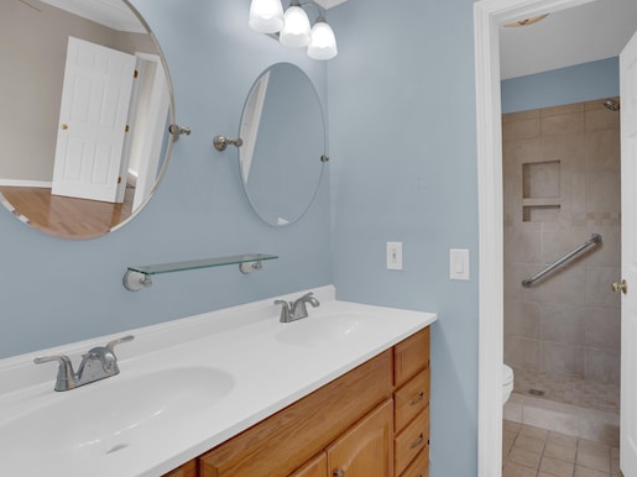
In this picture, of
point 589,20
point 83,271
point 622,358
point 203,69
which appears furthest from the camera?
point 589,20

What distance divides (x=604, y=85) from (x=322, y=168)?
7.44 feet

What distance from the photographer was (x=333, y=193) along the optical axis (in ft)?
6.32

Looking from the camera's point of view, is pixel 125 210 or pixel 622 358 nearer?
pixel 125 210

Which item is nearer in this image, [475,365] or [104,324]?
[104,324]

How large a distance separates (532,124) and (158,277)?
2.90 m

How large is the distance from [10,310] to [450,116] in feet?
5.15

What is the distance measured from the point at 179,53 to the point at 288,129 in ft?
1.77

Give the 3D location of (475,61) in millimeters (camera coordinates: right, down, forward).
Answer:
(617, -694, 1460)

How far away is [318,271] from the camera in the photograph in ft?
6.14

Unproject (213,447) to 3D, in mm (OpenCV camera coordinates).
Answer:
(-204, 410, 756)

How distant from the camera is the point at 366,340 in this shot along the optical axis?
129 cm

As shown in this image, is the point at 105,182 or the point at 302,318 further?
the point at 302,318

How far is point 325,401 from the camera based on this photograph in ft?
3.39

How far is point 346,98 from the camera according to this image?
1.86m

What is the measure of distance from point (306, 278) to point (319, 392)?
82cm

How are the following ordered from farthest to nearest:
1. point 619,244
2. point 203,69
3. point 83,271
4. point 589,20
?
point 619,244 → point 589,20 → point 203,69 → point 83,271

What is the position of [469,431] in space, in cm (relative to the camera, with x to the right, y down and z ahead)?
(62, 80, 154)

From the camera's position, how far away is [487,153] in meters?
1.45

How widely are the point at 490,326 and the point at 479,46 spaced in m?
1.10

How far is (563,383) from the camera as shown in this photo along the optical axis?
108 inches

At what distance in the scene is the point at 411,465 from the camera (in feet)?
4.83

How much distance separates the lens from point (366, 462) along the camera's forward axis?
1202mm
